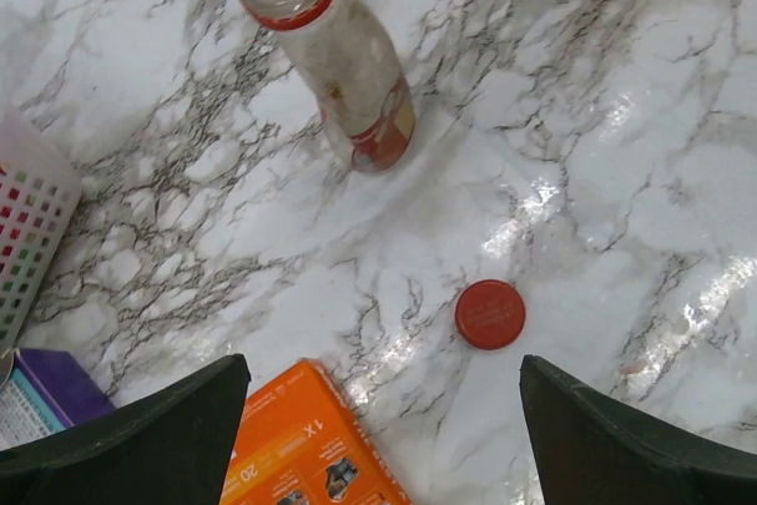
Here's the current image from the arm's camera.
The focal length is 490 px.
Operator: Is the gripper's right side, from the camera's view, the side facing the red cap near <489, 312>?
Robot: yes
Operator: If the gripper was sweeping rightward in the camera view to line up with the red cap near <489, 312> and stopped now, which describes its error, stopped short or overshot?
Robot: stopped short
